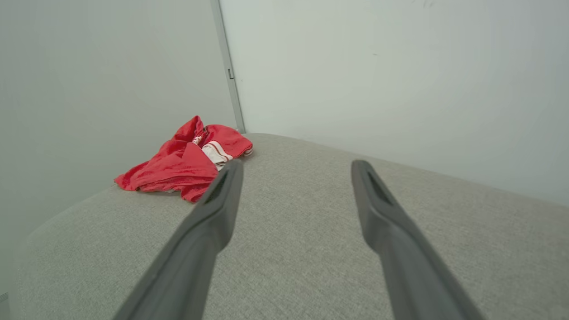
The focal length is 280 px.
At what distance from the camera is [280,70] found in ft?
2.642

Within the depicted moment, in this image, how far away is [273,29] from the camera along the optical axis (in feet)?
2.499

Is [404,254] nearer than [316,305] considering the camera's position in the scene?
Yes

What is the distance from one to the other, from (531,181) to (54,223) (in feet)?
2.688

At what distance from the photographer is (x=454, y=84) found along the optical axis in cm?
50.0

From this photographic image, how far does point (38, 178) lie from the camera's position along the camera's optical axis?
65.3cm

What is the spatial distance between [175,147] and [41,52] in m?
0.407

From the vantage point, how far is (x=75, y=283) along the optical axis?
12.07 inches

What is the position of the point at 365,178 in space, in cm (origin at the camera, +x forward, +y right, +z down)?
(9.1, 2.7, 0.6)

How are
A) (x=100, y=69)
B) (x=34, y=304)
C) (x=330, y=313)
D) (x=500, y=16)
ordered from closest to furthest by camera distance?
1. (x=330, y=313)
2. (x=34, y=304)
3. (x=500, y=16)
4. (x=100, y=69)

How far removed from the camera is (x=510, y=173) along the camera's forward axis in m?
0.487

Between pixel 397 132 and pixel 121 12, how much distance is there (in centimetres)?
75.3

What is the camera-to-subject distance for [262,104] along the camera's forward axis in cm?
92.4

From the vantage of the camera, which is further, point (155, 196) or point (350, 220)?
point (155, 196)

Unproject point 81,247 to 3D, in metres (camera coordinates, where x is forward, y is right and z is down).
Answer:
(0.359, -0.266, 0.115)

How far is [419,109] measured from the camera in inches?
22.16

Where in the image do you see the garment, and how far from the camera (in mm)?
(183, 163), 422 mm

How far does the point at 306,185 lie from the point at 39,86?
659 mm
